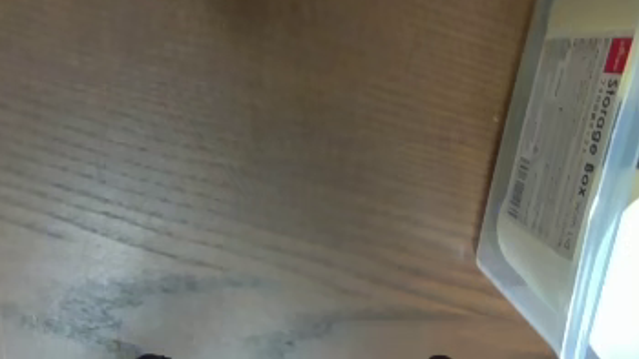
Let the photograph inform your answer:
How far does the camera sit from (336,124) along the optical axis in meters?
0.270

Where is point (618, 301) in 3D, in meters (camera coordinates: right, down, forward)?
(0.102, 0.042, 0.209)

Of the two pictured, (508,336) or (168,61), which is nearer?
(168,61)

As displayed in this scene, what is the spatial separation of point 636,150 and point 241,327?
0.600 feet

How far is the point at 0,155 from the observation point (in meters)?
0.242

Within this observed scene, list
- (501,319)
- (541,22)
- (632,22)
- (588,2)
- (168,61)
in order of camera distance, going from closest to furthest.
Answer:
(632,22) → (588,2) → (168,61) → (541,22) → (501,319)

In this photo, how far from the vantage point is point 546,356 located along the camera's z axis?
323 mm

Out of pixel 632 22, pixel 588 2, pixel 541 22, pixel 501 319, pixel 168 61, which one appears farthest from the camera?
pixel 501 319

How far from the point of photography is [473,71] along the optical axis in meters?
0.278

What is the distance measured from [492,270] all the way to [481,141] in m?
0.062

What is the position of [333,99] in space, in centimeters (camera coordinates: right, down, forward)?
(0.6, -3.6, 26.7)

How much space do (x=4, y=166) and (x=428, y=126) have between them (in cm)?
18.8

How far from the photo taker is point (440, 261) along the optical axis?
0.973 ft

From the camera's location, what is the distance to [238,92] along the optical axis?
0.843ft

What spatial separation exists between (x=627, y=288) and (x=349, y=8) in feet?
0.505

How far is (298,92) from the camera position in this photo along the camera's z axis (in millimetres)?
263

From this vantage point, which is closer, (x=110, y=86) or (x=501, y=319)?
(x=110, y=86)

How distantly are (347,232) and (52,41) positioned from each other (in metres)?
0.155

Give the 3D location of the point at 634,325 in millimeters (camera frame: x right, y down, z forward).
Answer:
(109, 51, 211)

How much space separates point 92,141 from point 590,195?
0.193m

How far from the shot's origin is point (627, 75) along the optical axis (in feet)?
0.622

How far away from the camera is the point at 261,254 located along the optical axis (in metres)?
0.277
